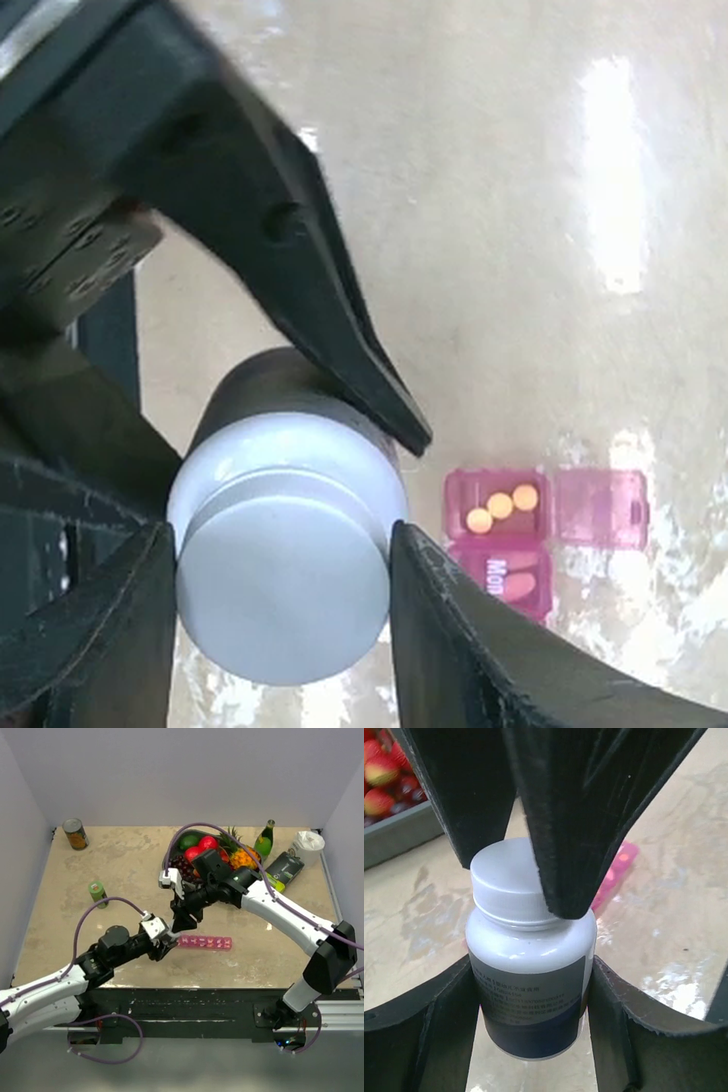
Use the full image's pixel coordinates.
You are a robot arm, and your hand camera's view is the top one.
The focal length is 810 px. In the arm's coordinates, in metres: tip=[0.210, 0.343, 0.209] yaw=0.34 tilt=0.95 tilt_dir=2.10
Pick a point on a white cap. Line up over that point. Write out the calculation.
White cap: pixel (281, 565)
Going straight down, the gripper lands at: (284, 541)
Error right in the picture: about 0.001 m
Error up in the picture: about -0.004 m
Picture right, in the arm's axes = (cos(yaw), sin(yaw)) = (cos(0.34), sin(0.34)) = (0.943, 0.333)
Picture up, in the arm's axes = (-sin(yaw), cos(yaw)) = (-0.333, 0.943)
Move = error right * picture right + error up * picture up = 0.001 * (0.943, 0.333) + (-0.004) * (-0.333, 0.943) = (0.002, -0.003) m
New position = tip + move = (0.210, 0.343) + (0.002, -0.003) = (0.212, 0.340) m
Distance to move = sqrt(0.002^2 + (-0.003)^2) = 0.004 m
Already lined up (within 0.02 m)? 0.004 < 0.02, so yes
